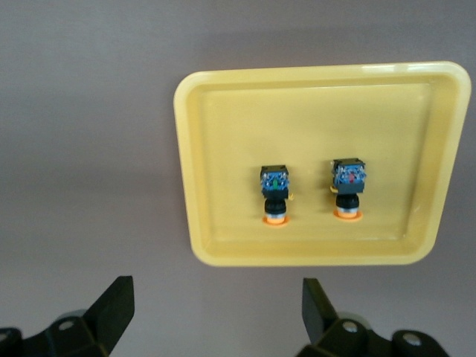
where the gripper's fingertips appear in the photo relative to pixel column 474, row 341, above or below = above
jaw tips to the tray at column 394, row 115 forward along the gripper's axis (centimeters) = 20
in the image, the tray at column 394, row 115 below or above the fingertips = above
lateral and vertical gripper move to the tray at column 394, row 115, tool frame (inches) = right: 8, up: 5
